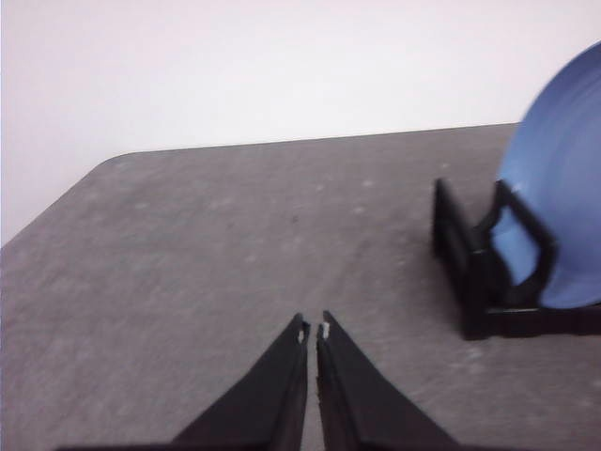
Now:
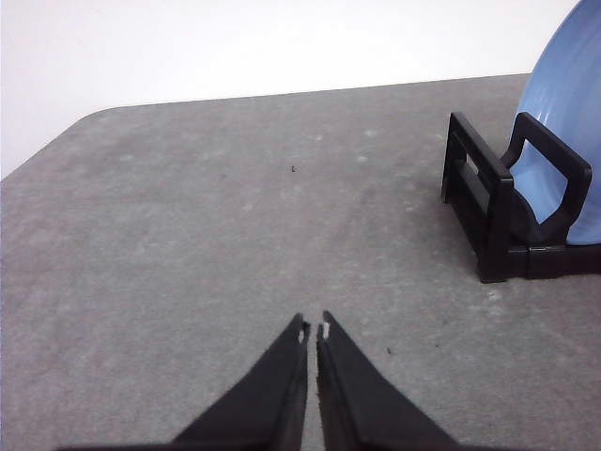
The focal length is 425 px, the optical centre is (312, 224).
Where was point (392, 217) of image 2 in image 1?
[385, 271]
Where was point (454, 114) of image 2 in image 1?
[440, 179]
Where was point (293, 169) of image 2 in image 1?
[295, 220]
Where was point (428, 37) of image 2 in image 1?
[425, 91]
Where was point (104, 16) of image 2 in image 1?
[124, 71]
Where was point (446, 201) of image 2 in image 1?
[435, 255]
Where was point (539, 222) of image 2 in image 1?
[517, 283]
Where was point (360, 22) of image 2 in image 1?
[360, 77]
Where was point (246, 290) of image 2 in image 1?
[248, 342]
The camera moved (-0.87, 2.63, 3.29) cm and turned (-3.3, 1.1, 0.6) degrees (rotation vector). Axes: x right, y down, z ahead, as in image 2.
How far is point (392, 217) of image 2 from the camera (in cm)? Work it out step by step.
In image 1: (385, 271)
Lens distortion: small
With the camera's turn undone = (385, 271) rotated by (3.3, -1.1, -0.6) degrees = (377, 246)
Disparity in y = 246 - 217 = 29 px
Pixels from centre = 246 - 224 = 22 px
Depth = (focal length * move down - pixels from centre * move ahead) / disparity = (425 * 2.63 - 22 * 3.29) / 29 = (1117.75 - 72.38) / 29 = 1045.37 / 29 = 36.0 cm
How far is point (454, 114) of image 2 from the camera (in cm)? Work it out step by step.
In image 1: (440, 179)
Lens distortion: small
With the camera's turn undone = (440, 179) rotated by (3.3, -1.1, -0.6) degrees = (432, 153)
Disparity in y = 153 - 114 = 39 px
Pixels from centre = 153 - 224 = -71 px
Depth = (focal length * move down - pixels from centre * move ahead) / disparity = (425 * 2.63 - (-71) * 3.29) / 39 = (1117.75 - (-233.59)) / 39 = 1351.34 / 39 = 34.6 cm
